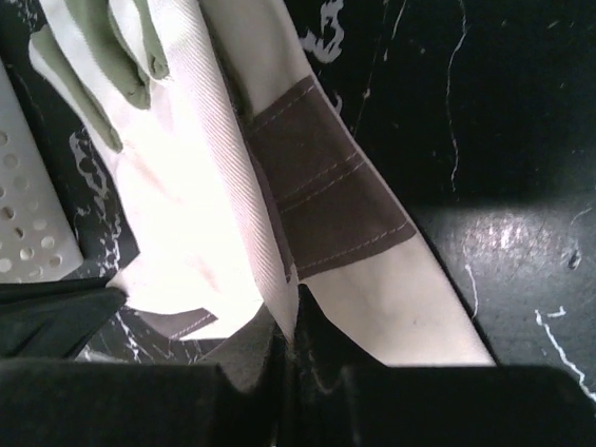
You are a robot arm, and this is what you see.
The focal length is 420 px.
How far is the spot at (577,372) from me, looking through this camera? ~6.5 inches.
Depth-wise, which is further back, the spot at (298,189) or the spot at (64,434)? The spot at (298,189).
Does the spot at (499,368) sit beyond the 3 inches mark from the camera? No.
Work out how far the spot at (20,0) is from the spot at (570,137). ~10.9 inches.
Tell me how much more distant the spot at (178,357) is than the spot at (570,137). ~7.2 inches.
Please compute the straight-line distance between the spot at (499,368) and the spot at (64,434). ~1.3 inches.
